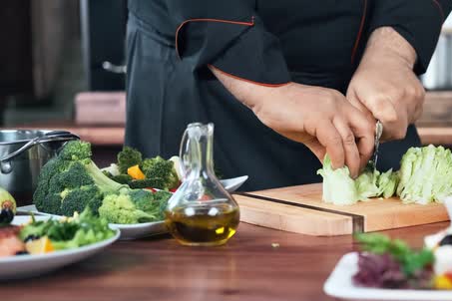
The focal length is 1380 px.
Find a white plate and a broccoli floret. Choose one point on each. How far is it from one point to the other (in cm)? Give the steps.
White plate: at (145, 227), depth ≈ 167.1 cm
Broccoli floret: at (72, 182), depth ≈ 174.7 cm
Offset in the image plane ≈ 11.3 cm
Depth offset = 174.7 - 167.1 = 7.6 cm
Straight-line distance = √(offset in the image plane² + depth offset²) = √(11.3² + 7.6²) = 13.6 cm
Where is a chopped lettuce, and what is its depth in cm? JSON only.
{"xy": [405, 182], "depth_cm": 194.7}
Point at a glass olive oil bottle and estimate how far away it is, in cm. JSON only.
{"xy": [201, 194], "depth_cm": 160.5}
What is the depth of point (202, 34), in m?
2.117
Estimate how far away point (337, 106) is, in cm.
195.6
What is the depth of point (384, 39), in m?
2.264
